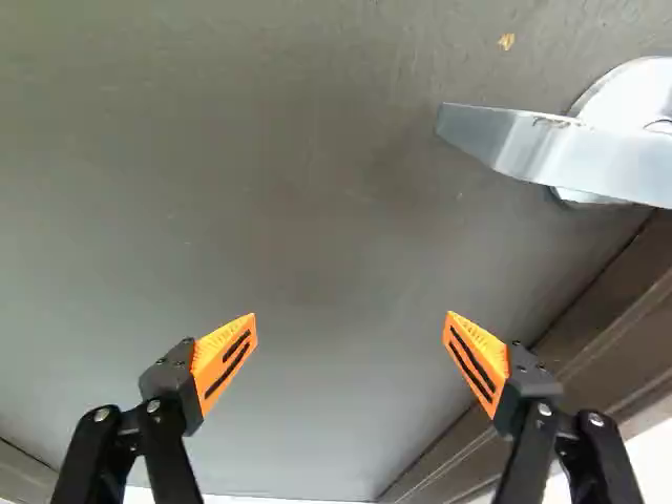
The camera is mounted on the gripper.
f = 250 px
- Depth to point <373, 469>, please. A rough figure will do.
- Looks like 45 cm.
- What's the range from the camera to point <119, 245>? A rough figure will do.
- Somewhere near 18 cm.
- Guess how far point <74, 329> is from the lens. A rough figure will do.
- Around 23 cm.
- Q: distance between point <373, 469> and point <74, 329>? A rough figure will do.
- Estimated: 50 cm.
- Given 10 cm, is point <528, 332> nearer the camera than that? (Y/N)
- N.
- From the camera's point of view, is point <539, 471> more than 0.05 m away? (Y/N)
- Y.
